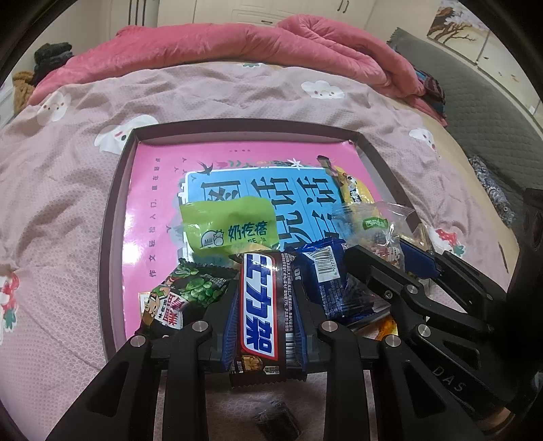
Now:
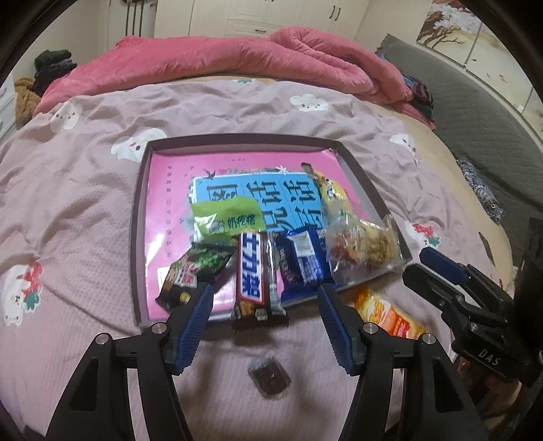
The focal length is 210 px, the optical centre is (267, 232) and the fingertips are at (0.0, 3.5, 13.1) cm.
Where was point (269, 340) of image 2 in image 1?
[279, 388]
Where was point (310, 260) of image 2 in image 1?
[333, 285]
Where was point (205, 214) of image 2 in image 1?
[199, 221]
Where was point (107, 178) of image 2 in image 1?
[84, 175]
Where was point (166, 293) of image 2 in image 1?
[147, 328]
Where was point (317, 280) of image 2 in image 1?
[343, 312]
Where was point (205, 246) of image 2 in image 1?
[195, 267]
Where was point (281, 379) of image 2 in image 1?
[292, 430]
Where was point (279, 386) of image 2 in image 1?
[289, 438]
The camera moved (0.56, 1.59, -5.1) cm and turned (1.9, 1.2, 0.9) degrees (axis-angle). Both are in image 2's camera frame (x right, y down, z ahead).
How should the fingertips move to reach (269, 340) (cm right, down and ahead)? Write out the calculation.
Match in image 1: (279, 388)
Lens distortion: too large to triangulate
Depth ~ 16.9 cm
Right of the camera ~ 0.2 cm
Down from the camera ~ 9.6 cm
From the fingertips = (right, down, depth) - fingertips = (0.2, 9.6, 16.9) - (0.0, 3.5, 13.1) = (0.2, 6.1, 3.8) cm
Between the fingers? no
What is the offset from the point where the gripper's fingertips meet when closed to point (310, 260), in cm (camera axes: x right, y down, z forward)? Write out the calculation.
Match in image 1: (333, 285)
Lens distortion: too large to triangulate
Depth ~ 18.9 cm
Right of the camera = (x - centre x) * depth / focal length = (310 - 267) * 18.9 / 210 = 3.9 cm
Down from the camera = (y - centre y) * depth / focal length = (260 - 232) * 18.9 / 210 = 2.5 cm
From the fingertips = (right, down, depth) - fingertips = (3.9, 2.5, 18.9) - (0.0, 3.5, 13.1) = (3.9, -1.0, 5.8) cm
Between the fingers? no
